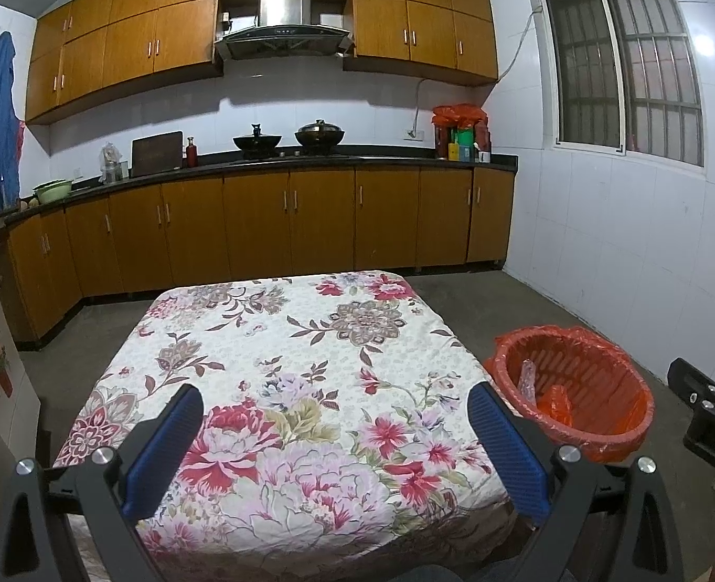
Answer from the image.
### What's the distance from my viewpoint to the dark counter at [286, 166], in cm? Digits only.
167.1

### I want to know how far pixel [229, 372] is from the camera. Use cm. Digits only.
39.7

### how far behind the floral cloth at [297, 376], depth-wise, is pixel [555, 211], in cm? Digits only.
128.9

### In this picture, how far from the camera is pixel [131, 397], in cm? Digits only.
32.6

